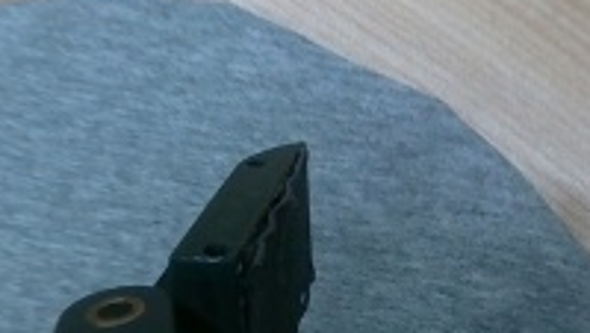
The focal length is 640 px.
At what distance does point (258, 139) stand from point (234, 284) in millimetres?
60

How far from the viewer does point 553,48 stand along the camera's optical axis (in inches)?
4.93

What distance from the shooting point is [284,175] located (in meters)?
0.089

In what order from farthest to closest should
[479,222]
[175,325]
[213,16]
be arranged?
[213,16] → [479,222] → [175,325]

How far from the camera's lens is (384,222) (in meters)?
0.119

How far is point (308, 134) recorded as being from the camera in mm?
126

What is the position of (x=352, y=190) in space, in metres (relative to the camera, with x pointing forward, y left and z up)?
(0.122, -0.011, -0.004)

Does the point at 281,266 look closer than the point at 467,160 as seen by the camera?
Yes

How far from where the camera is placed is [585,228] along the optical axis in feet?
0.384

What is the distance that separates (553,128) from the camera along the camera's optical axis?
122mm

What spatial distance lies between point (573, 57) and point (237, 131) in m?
0.070

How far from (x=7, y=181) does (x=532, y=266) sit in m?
0.103

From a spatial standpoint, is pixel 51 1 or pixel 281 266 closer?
pixel 281 266

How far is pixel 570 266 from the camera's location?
0.109 meters

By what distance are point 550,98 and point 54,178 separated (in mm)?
100

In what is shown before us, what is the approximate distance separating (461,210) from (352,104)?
0.029 metres

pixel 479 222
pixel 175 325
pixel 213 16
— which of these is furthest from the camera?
pixel 213 16

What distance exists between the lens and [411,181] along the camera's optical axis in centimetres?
11.8

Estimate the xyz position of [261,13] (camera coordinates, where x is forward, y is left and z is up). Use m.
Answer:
(0.139, 0.007, 0.033)

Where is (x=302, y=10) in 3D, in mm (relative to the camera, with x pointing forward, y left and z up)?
(137, -2, 33)

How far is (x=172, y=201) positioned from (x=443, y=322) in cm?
5.7

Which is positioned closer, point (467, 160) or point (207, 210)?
point (207, 210)

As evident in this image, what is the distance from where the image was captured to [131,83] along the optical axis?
13.6 cm
